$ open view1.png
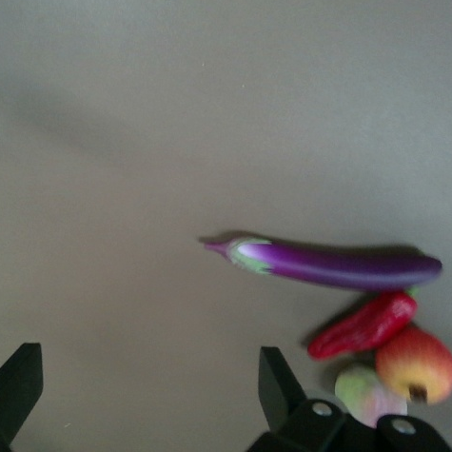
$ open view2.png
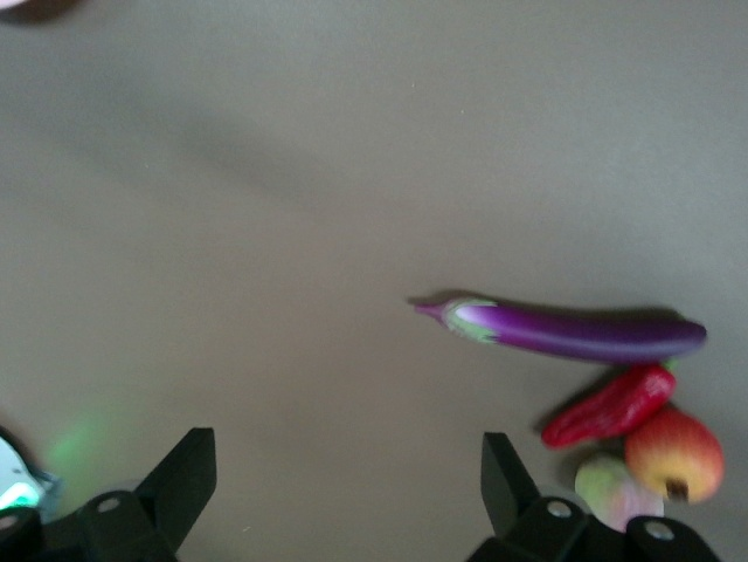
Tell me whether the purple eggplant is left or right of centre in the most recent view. right
